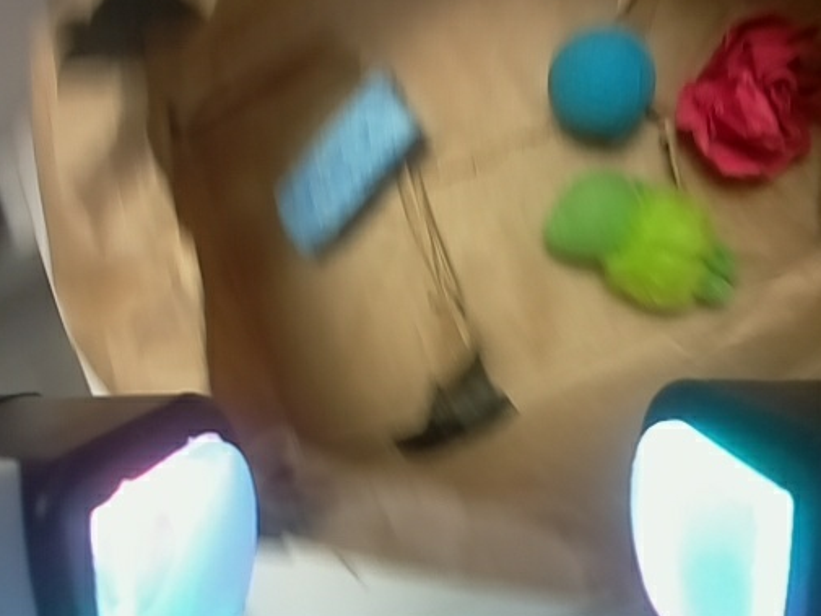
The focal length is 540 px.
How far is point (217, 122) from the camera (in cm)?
22.5
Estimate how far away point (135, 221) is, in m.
0.131
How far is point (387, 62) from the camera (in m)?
0.231
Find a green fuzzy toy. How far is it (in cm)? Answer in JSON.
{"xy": [652, 241], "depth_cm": 19.0}
